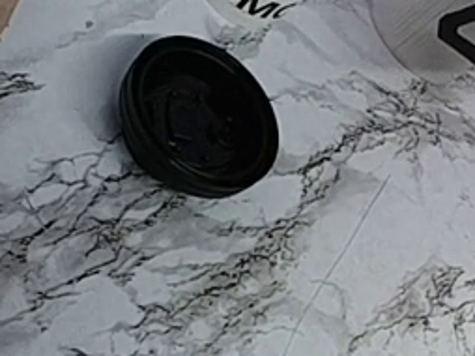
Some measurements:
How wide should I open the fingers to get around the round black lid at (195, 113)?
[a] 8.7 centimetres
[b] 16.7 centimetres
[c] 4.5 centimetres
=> a
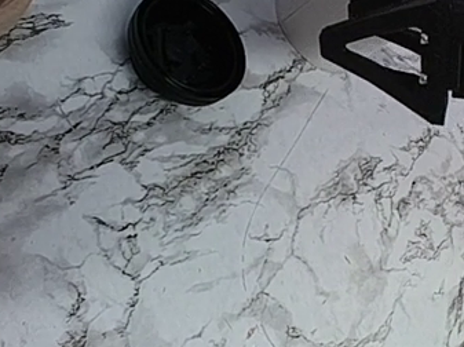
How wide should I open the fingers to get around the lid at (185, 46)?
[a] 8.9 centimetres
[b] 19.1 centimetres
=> a
